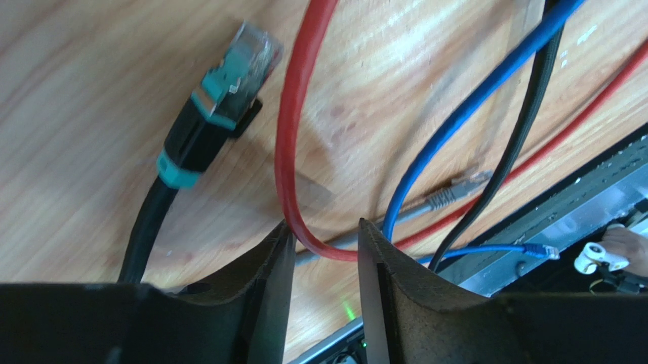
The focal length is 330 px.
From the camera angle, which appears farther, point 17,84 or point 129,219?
point 129,219

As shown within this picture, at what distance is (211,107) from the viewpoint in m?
0.077

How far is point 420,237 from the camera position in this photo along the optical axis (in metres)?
0.246

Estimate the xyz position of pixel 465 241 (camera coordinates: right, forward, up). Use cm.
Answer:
(14.0, 33.6, -5.8)

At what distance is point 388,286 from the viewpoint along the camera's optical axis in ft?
0.251

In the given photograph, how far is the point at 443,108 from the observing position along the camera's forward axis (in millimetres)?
141

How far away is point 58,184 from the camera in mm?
88

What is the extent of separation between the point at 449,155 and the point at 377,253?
99 mm

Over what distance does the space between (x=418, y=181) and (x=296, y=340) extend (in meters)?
0.239

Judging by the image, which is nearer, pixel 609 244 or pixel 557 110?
pixel 557 110

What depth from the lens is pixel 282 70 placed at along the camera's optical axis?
93mm

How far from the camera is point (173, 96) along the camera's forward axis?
0.084 m

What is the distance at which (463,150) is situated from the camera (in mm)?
179

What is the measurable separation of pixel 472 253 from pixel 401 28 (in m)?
0.338

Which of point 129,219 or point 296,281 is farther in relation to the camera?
point 296,281

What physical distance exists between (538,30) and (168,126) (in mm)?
118

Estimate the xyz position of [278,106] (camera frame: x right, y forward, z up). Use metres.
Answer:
(-0.015, 0.101, 0.024)

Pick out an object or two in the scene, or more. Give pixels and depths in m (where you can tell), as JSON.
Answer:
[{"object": "black cable", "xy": [517, 129]}, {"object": "loose black-and-teal plug", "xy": [228, 80], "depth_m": 0.077}, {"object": "grey plug", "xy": [452, 193], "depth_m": 0.196}]
